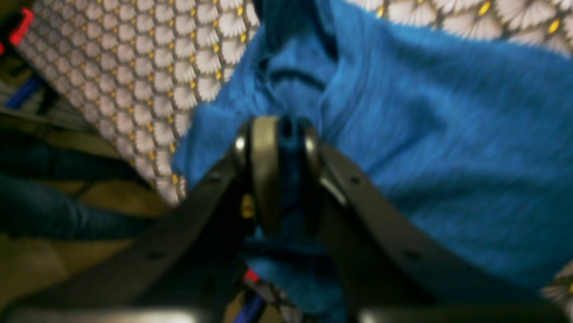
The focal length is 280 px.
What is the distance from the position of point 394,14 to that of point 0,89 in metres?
0.841

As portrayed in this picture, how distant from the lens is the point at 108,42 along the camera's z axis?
0.323 meters

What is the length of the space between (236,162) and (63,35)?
0.421 m

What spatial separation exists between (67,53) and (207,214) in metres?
0.414

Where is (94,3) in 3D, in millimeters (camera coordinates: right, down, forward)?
(-238, -197, 346)

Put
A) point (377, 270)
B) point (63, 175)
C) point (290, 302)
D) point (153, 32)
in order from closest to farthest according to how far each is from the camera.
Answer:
1. point (377, 270)
2. point (290, 302)
3. point (153, 32)
4. point (63, 175)

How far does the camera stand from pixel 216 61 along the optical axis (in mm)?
251

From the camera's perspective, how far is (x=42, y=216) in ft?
2.359

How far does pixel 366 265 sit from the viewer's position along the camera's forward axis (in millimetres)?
69

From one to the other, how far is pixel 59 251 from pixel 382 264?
6.333 ft

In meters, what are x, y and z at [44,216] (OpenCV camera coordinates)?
(-0.621, 0.140, 0.723)

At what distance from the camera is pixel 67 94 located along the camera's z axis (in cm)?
34.0

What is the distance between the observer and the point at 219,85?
0.246m

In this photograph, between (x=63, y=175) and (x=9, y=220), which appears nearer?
(x=9, y=220)

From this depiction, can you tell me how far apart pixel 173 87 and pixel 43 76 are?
0.816 ft

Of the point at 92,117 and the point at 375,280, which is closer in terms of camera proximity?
the point at 375,280

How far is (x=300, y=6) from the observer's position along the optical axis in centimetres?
17.1

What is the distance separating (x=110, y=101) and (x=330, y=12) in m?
0.257

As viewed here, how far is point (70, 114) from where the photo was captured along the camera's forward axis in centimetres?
77.3

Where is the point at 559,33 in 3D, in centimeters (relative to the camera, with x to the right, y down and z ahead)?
(14.6, -6.8, 14.8)

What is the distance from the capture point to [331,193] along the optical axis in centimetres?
8.5

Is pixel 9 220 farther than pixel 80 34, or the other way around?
pixel 9 220

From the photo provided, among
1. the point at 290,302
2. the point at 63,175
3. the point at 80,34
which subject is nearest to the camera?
the point at 290,302
